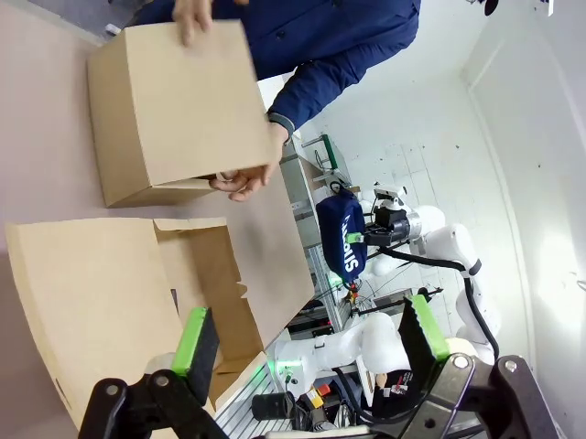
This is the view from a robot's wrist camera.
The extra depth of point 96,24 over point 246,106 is seventy-seven centimetres.
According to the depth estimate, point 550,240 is two hundred fifty-eight centimetres from the camera.
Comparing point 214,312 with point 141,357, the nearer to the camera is point 141,357.
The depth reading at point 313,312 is two hundred fifty-four centimetres.
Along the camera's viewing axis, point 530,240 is two hundred ninety-five centimetres out.
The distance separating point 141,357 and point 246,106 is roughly forty-four centimetres.
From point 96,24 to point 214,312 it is one hundred seventy-one centimetres.
